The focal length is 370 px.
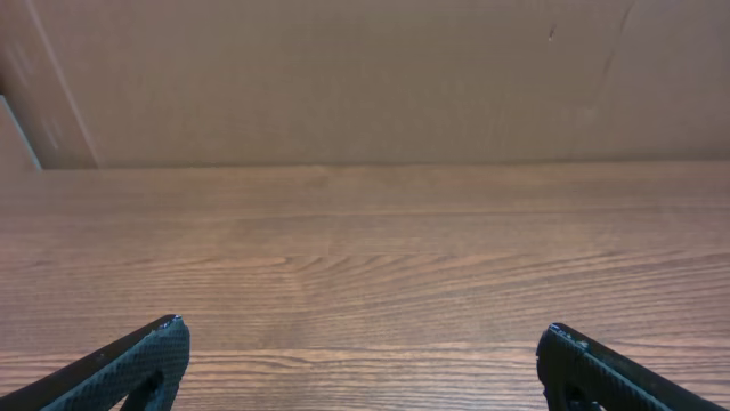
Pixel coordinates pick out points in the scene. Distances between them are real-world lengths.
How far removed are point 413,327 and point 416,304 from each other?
2.8cm

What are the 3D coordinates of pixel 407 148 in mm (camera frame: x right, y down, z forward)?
(68, -95, 610)

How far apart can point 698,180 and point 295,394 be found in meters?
0.653

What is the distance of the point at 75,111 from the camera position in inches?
22.62

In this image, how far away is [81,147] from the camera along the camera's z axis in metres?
0.609

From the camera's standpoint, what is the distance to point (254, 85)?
549 mm

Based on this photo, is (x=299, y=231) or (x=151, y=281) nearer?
(x=151, y=281)

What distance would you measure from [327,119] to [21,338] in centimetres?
43.3

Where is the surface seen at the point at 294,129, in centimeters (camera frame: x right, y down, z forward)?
(-11.4, -12.3, 59.0)

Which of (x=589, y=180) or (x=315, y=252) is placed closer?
(x=315, y=252)

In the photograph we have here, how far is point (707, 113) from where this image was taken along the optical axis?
59.1cm

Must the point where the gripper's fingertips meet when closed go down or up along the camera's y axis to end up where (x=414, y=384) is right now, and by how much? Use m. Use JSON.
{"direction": "down", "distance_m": 0.097}

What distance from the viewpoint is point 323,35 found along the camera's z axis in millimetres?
510

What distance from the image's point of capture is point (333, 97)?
0.560 metres

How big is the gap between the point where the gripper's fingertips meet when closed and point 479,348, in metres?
0.238

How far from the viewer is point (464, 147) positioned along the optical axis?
611 millimetres

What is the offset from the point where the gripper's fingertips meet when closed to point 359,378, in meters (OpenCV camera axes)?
(-0.004, 0.094, 0.181)

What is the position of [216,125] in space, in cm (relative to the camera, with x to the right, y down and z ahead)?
(-23.8, -13.0, 58.5)

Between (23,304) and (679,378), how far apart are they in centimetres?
56.3

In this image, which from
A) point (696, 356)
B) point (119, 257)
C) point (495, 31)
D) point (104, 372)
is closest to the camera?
point (104, 372)

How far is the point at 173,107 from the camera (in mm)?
570

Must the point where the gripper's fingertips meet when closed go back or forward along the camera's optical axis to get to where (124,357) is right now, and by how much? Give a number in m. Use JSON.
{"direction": "back", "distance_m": 0.024}

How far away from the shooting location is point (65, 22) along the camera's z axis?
0.503 metres

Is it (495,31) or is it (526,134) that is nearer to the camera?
(495,31)

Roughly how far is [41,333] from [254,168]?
0.357 m

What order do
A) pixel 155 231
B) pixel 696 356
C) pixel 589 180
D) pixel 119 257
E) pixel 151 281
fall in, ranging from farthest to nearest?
pixel 589 180, pixel 155 231, pixel 119 257, pixel 151 281, pixel 696 356

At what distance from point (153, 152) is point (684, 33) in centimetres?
82.6
